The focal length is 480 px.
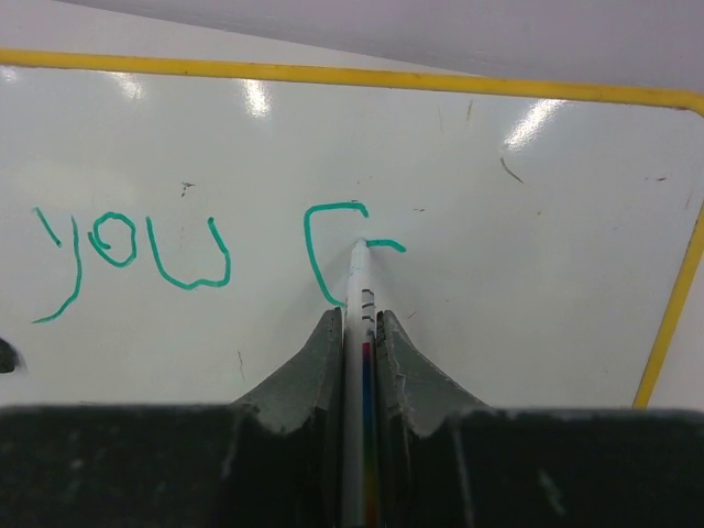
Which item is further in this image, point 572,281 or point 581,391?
point 581,391

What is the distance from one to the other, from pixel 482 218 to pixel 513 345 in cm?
6.2

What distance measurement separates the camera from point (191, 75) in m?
0.185

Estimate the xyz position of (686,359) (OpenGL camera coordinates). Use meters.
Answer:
(0.263, -0.075, -0.361)

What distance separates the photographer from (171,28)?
1.969 ft

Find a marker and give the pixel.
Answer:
[359, 270]

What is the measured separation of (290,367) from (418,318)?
0.121m

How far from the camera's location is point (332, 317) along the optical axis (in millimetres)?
134

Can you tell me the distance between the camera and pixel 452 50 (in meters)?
0.536

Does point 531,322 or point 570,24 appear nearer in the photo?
point 531,322

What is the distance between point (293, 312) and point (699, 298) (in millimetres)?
358

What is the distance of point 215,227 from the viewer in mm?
206

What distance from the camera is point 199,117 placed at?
19.0cm

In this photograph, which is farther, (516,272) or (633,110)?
(516,272)

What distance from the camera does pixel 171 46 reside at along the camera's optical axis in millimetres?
581

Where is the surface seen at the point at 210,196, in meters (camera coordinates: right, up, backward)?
(-0.059, 0.028, -0.201)

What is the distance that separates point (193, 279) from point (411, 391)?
0.158m

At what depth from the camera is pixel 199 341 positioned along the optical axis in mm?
233
